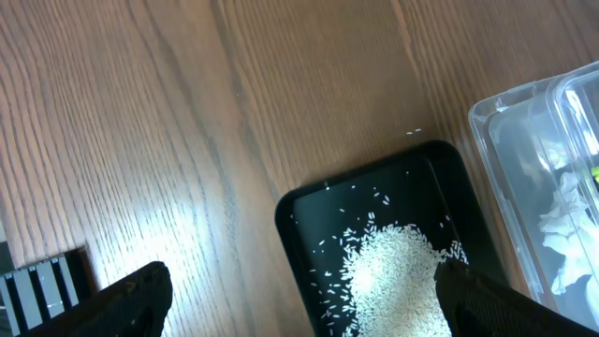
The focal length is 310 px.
Can you tell me the distance from the gripper's fingers to the black tray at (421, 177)? Tell me briefly.
26.2 cm in a straight line.

